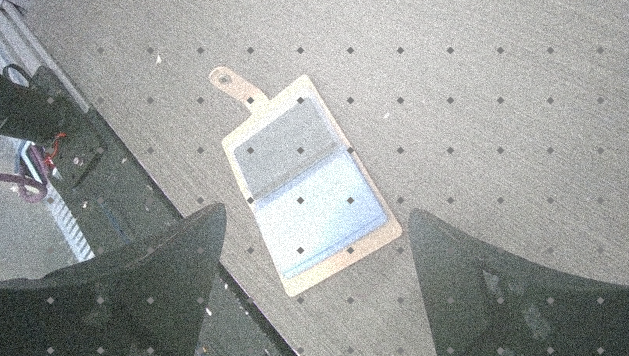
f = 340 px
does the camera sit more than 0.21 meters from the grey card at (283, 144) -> yes
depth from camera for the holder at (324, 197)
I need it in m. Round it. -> approximately 0.26 meters
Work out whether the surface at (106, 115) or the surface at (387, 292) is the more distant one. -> the surface at (106, 115)
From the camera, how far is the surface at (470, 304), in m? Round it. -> approximately 0.09 meters
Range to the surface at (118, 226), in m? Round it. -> approximately 0.36 meters
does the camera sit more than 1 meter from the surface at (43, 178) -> no
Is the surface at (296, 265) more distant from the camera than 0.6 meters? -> no
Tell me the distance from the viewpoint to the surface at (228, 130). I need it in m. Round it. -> approximately 0.32 meters
